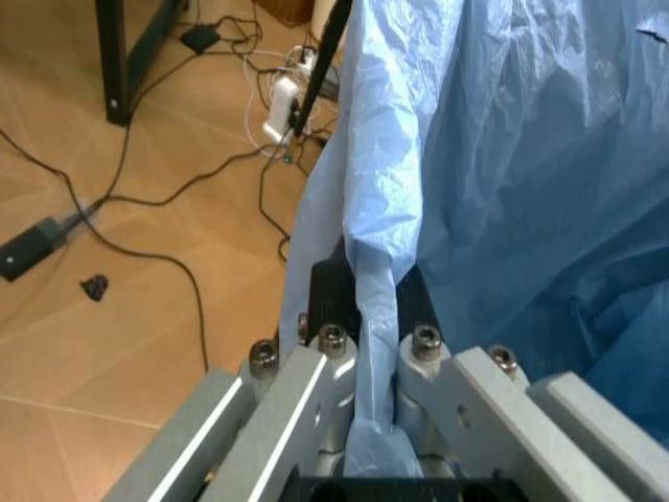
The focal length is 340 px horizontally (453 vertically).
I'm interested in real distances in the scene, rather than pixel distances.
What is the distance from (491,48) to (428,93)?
0.058 metres

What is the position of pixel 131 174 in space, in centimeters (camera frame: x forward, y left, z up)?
(96.8, 58.7, 17.3)

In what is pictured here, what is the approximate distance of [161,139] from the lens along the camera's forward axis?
3.537 ft

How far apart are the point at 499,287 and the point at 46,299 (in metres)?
0.894

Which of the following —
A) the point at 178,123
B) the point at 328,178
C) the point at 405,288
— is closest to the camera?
the point at 405,288

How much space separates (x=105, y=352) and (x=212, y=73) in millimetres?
949

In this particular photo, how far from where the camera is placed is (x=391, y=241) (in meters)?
0.103

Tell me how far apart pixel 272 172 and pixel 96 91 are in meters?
0.588

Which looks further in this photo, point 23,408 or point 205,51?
point 205,51

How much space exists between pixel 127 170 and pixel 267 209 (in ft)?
1.340

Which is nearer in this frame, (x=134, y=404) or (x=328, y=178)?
(x=328, y=178)

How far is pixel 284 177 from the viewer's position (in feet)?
3.947

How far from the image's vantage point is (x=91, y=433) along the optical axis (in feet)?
2.099

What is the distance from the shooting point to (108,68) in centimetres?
93.4

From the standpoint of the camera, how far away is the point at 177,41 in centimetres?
137.2

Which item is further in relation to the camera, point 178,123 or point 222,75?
point 222,75

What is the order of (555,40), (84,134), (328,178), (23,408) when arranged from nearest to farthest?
(328,178), (555,40), (23,408), (84,134)

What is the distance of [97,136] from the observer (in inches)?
39.06

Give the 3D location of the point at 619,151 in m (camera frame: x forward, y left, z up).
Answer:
(0.178, -0.150, 0.041)

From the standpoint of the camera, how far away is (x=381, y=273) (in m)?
0.102

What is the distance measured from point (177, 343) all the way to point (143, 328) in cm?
7.8

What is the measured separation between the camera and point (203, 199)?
1022 mm

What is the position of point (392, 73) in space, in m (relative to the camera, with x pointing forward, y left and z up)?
(0.119, -0.020, 0.048)
